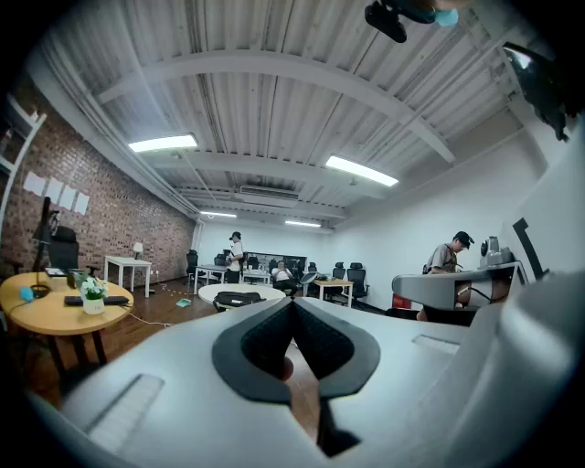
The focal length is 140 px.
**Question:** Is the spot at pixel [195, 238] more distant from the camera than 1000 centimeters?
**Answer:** No.

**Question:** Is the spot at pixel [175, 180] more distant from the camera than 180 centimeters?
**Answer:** Yes.

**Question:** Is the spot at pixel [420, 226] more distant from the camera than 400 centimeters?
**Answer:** No.

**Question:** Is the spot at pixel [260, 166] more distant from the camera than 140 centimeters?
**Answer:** Yes.

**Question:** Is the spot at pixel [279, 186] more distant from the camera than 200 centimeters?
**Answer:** Yes.

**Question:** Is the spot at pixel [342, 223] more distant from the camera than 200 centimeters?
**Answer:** Yes.

